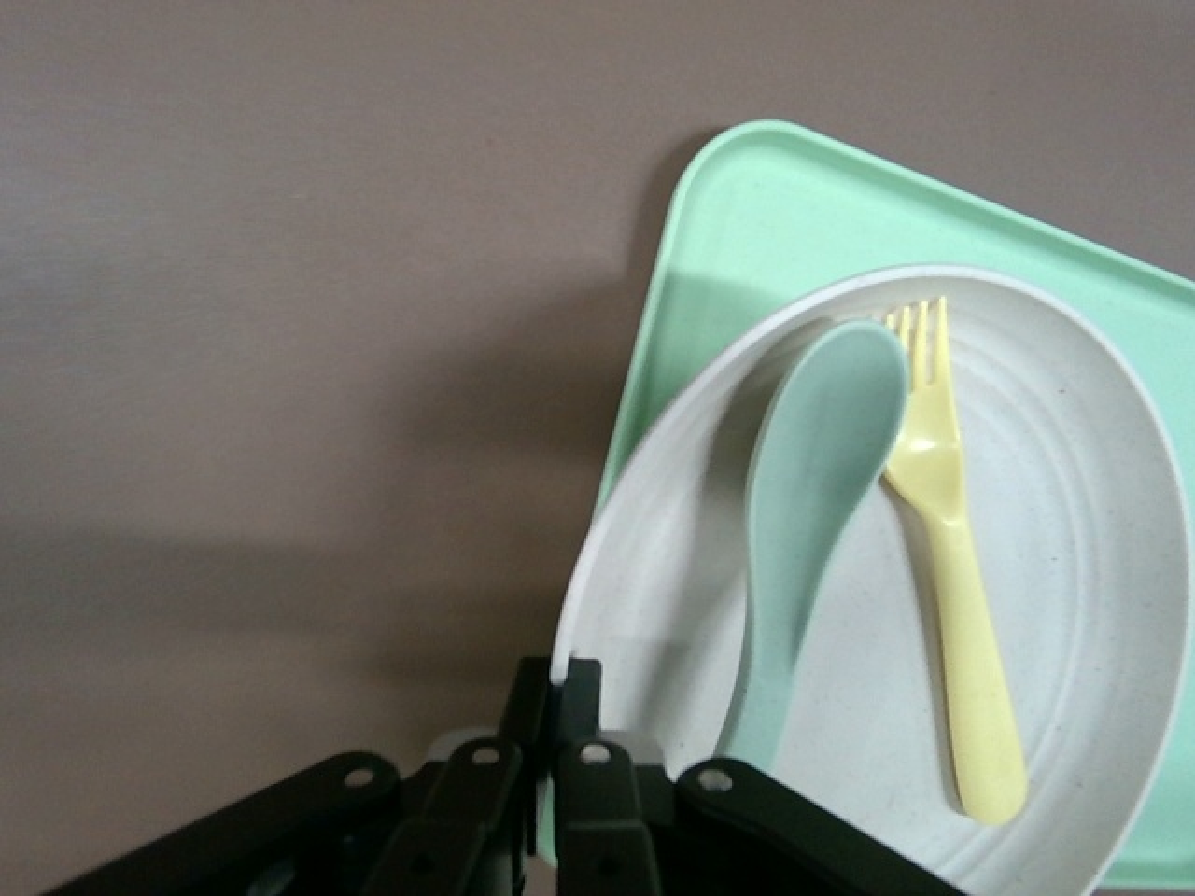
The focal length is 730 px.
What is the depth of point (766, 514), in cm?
17.0
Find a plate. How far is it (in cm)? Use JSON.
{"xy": [1072, 475], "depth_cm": 21.2}
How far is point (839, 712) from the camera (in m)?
0.20
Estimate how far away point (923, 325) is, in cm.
18.0
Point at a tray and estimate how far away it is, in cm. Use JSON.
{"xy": [781, 210], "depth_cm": 23.8}
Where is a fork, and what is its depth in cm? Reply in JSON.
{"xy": [923, 471], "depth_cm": 19.4}
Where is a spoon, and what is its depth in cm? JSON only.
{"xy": [831, 420], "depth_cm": 17.0}
